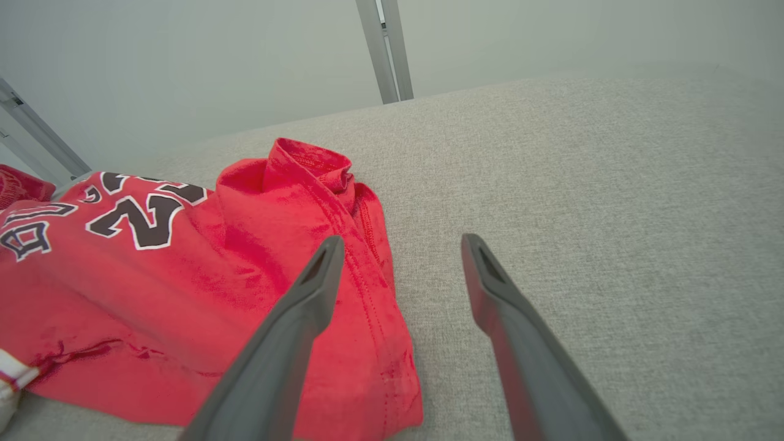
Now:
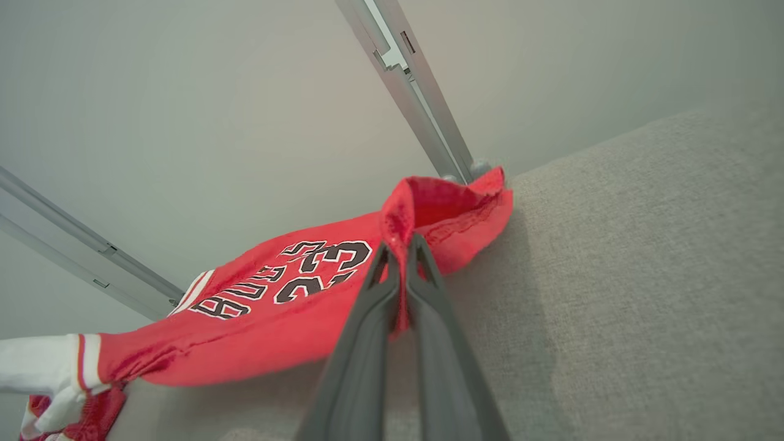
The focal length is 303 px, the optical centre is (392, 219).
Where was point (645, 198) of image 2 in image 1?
[506, 99]
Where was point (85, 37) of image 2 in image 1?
out of view
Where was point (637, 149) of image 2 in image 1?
[514, 81]
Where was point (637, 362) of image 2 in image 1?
[471, 153]
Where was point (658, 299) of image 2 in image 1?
[492, 133]
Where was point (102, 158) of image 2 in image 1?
out of view
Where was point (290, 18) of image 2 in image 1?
out of view
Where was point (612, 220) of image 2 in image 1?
[484, 106]
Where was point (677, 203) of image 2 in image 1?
[520, 101]
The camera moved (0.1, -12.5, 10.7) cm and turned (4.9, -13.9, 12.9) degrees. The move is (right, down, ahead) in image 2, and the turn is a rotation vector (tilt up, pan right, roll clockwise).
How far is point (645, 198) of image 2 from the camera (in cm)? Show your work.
Same point in image 1: (506, 99)
Lens distortion: small
Without the rotation = (506, 99) rotated by (-4.9, 13.9, -12.9) degrees = (562, 83)
Parallax in y = 83 - 198 = -115 px
Pixels from centre = 83 - 219 = -136 px
Depth = (focal length * move down - pixels from centre * move ahead) / parallax = (303 * (-12.5) - (-136) * 10.7) / (-115) = (-3787.5 - (-1455.2)) / (-115) = -2332.3 / (-115) = 20.3 cm
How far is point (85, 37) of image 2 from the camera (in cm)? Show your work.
Same point in image 1: out of view, so can't triangulate
Depth by eye ~ 51.6 cm
